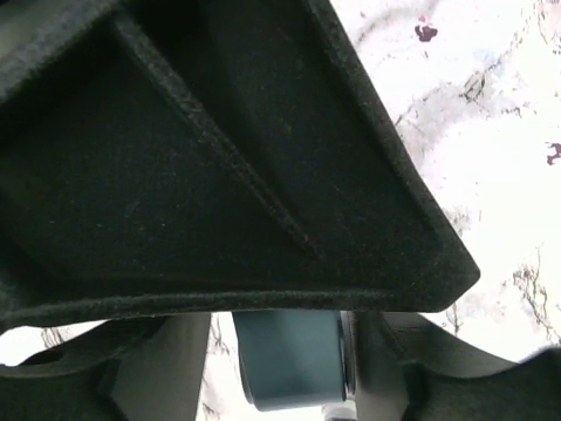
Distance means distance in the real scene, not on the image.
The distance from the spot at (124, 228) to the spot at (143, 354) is 3 centimeters.
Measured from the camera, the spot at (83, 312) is 7 centimeters away.
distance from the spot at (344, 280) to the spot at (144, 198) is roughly 3 centimeters
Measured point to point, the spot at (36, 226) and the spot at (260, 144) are 3 centimeters apart.
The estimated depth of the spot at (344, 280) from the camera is 8 centimeters.
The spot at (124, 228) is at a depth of 7 centimeters.
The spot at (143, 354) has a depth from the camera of 8 centimeters.
